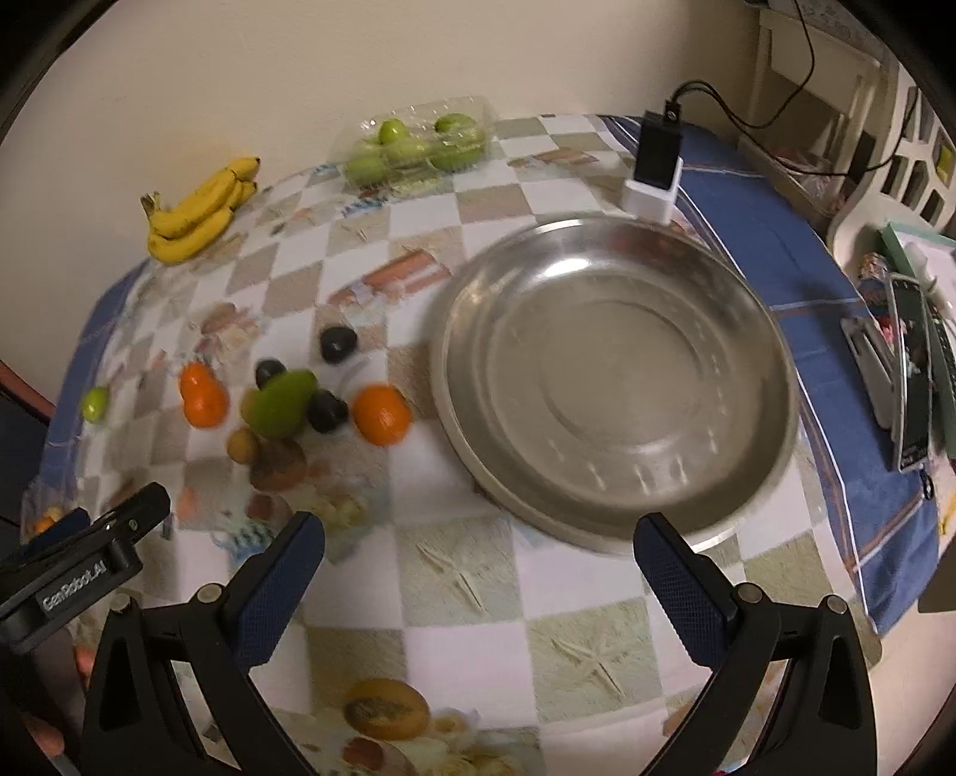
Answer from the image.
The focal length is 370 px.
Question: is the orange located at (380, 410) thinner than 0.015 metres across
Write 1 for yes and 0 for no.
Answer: 0

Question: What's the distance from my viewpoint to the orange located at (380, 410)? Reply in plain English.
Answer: It's 0.201 metres away.

